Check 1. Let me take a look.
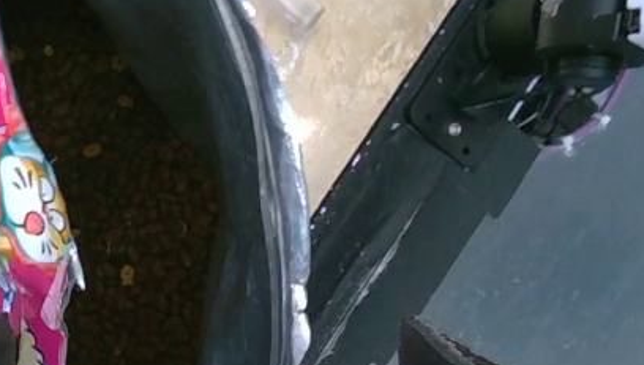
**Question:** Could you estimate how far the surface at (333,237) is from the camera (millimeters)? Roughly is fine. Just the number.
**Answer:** 487

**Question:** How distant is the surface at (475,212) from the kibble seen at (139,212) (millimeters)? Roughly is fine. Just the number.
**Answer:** 295

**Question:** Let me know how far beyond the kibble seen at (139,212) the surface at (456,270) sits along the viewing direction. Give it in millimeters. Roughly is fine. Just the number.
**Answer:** 212

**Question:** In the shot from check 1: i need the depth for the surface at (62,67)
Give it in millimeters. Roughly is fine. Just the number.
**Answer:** 311

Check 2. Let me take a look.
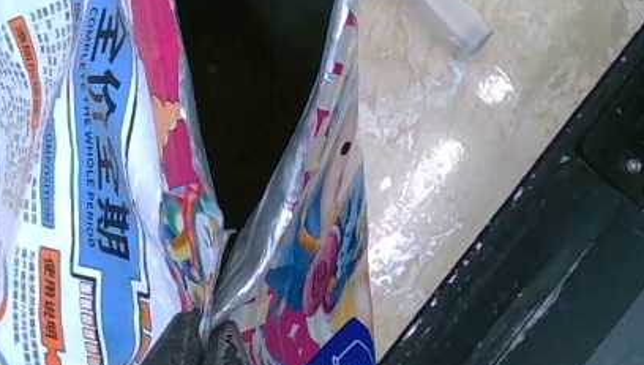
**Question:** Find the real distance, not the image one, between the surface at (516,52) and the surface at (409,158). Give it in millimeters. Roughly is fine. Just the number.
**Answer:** 100

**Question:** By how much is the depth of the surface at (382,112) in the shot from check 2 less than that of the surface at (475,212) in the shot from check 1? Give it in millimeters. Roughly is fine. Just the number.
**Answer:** 84

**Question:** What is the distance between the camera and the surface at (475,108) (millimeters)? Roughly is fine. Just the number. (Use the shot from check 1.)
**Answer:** 512

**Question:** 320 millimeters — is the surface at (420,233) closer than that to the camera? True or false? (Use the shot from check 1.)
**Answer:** false

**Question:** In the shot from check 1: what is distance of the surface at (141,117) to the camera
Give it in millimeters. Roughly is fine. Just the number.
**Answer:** 318

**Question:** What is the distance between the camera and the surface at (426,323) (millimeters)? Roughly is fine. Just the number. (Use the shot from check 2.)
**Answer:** 454

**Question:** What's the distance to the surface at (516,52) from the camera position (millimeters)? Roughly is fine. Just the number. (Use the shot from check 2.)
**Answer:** 465

